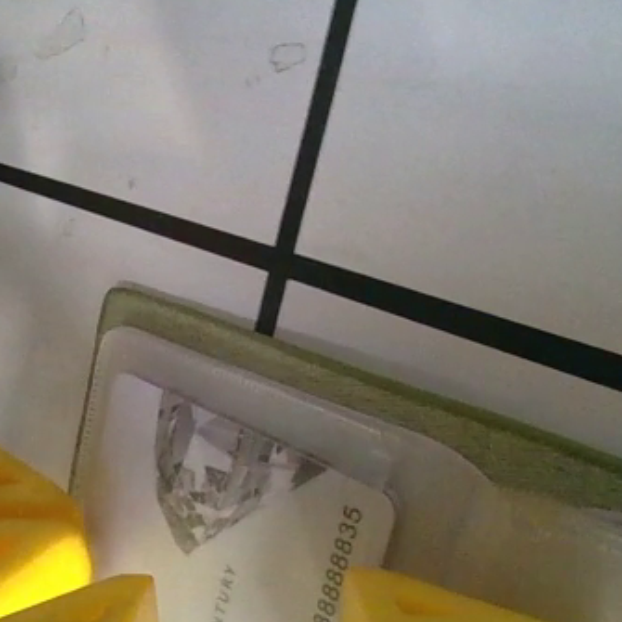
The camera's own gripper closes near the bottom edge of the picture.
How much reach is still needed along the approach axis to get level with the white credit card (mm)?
15 mm
